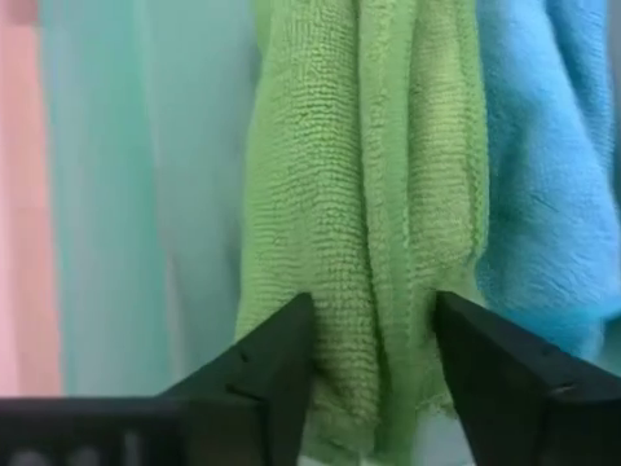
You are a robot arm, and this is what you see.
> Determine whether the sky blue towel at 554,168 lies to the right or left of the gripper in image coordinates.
right
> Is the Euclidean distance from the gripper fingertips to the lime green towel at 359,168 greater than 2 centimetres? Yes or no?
yes
